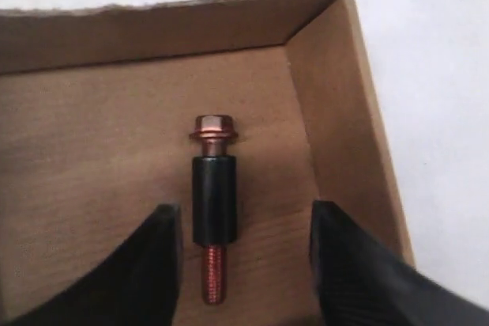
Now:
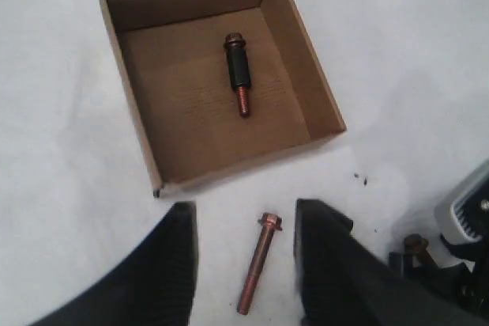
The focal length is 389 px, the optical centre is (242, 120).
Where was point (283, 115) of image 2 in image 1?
[292, 291]
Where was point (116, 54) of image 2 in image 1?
out of view
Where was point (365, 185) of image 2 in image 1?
out of view
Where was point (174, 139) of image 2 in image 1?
out of view
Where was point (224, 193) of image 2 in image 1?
out of view
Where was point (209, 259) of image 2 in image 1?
out of view
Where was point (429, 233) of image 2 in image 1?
out of view
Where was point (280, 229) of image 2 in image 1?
out of view
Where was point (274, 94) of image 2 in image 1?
[281, 244]
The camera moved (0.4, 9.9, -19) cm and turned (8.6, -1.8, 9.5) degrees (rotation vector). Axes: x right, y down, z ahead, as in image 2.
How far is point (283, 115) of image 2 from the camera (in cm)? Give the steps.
Same point in image 1: (292, 291)
Lens distortion: small
Corrected for the turn = (292, 291) rotated by (-8.6, 1.8, -9.5) degrees = (344, 354)
Parallax in y = 354 − 115 = 239 px
Pixels from centre = 354 − 120 = 234 px
Depth = (focal length × move down − pixels from centre × move ahead) ÷ parallax = (389 × 9.9 − 234 × (-19)) ÷ 239 = (3851.1 − (-4446)) ÷ 239 = 8297.1 ÷ 239 = 34.7 cm
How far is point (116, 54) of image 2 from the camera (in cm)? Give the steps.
Same point in image 1: out of view, so can't triangulate
Depth ≈ 28.3 cm
